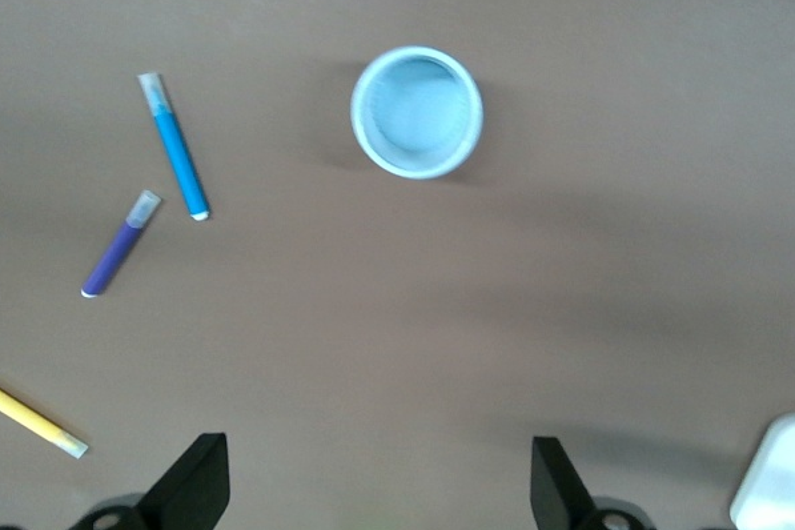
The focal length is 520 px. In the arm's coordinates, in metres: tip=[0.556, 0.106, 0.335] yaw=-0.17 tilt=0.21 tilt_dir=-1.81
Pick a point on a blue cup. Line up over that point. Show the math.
Blue cup: pixel (414, 99)
Going straight down, the gripper lands at: (409, 208)
Gap right in the image ≈ 0.006 m
Gap up in the image ≈ 0.099 m
Image right, in the arm's axes = (cos(yaw), sin(yaw)) = (cos(-0.17), sin(-0.17)) = (0.986, -0.169)
Image up, in the arm's axes = (-sin(yaw), cos(yaw)) = (0.169, 0.986)
Move = gap right * image right + gap up * image up = 0.006 * (0.986, -0.169) + 0.099 * (0.169, 0.986) = (0.023, 0.097) m
New position = tip + move = (0.556, 0.106) + (0.023, 0.097) = (0.579, 0.203) m
Length of the move = sqrt(0.023^2 + 0.097^2) = 0.100 m
Lined up before moving (within 0.02 m)? 0.100 >= 0.02, so no
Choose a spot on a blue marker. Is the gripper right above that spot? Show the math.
Blue marker: pixel (167, 123)
Going straight down, the gripper lands at: (409, 208)
Gap right in the image ≈ -0.213 m
Gap up in the image ≈ 0.083 m
Image right, in the arm's axes = (cos(yaw), sin(yaw)) = (cos(-0.17), sin(-0.17)) = (0.986, -0.169)
Image up, in the arm's axes = (-sin(yaw), cos(yaw)) = (0.169, 0.986)
Move = gap right * image right + gap up * image up = -0.213 * (0.986, -0.169) + 0.083 * (0.169, 0.986) = (-0.196, 0.118) m
New position = tip + move = (0.556, 0.106) + (-0.196, 0.118) = (0.360, 0.224) m
Length of the move = sqrt((-0.196)^2 + 0.118^2) = 0.229 m
Lined up (within 0.02 m)? 0.229 >= 0.02, so no
